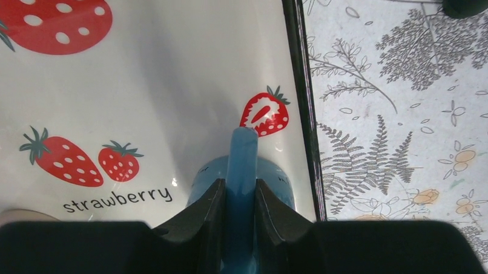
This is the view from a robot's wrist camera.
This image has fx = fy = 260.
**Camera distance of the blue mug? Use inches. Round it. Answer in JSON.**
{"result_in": 5}

